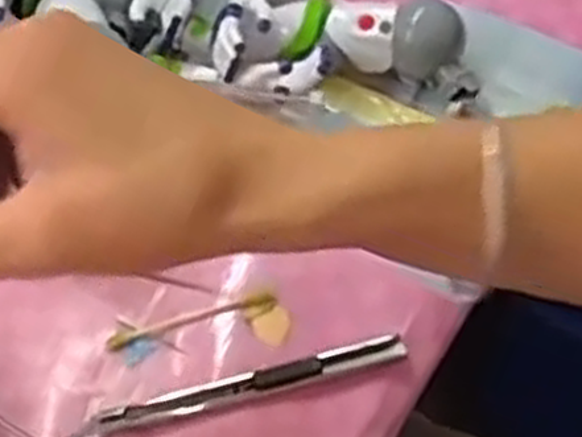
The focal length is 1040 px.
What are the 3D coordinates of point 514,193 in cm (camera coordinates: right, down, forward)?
(6.5, -0.7, 31.5)

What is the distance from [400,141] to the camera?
0.314 meters

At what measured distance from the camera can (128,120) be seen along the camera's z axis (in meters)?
0.276

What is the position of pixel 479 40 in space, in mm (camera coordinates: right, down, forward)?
(87, -83, 503)

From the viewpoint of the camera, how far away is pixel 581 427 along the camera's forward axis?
897mm

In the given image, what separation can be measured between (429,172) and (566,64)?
0.742 feet

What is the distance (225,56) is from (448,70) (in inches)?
3.98

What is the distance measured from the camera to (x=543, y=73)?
504 millimetres

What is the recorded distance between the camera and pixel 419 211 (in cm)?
30.3

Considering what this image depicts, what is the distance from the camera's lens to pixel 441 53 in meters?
0.489

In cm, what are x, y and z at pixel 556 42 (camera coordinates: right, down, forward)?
(12.3, -8.2, 50.9)

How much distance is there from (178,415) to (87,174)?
0.564ft

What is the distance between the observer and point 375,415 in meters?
0.415

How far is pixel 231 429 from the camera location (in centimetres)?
40.7

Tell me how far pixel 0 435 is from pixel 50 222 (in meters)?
0.175

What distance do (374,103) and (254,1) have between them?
0.239 feet

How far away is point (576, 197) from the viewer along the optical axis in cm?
31.8
